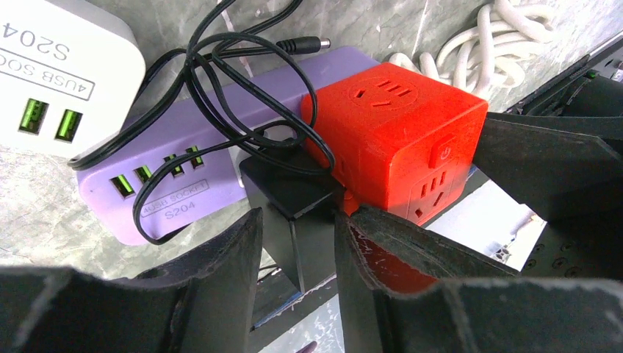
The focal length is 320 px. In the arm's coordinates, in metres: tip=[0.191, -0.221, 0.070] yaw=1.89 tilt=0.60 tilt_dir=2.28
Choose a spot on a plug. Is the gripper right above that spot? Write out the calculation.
Plug: at (294, 195)
Going straight down, the gripper lands at: (297, 215)
Error right in the picture ≈ -0.003 m
Error up in the picture ≈ 0.017 m
Picture right, in the arm's axes = (cos(yaw), sin(yaw)) = (cos(1.89), sin(1.89)) = (-0.314, 0.949)
Picture up, in the arm's axes = (-sin(yaw), cos(yaw)) = (-0.949, -0.314)
Move = error right × picture right + error up × picture up = -0.003 × (-0.314, 0.949) + 0.017 × (-0.949, -0.314) = (-0.015, -0.008) m
Target = tip + move = (0.191, -0.221) + (-0.015, -0.008) = (0.176, -0.229) m
Length of the move = √((-0.015)² + (-0.008)²) = 0.017 m
Lined up (within 0.02 m)? 0.017 < 0.02, so yes
